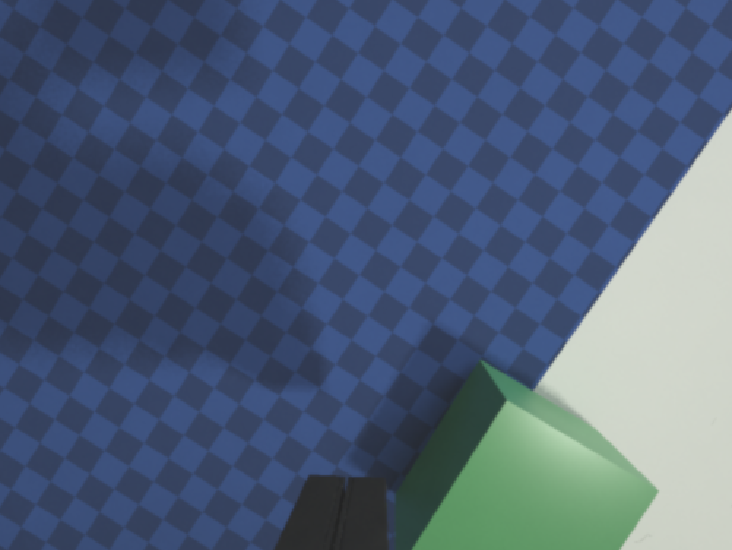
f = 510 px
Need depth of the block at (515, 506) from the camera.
roughly 13.4 cm
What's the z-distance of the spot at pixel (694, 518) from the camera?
roughly 17.6 cm
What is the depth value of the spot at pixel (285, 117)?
roughly 17.2 cm
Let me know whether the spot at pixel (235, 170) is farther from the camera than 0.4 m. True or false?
false
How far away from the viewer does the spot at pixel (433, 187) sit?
roughly 17.1 cm
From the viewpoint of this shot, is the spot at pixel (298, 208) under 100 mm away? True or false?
false
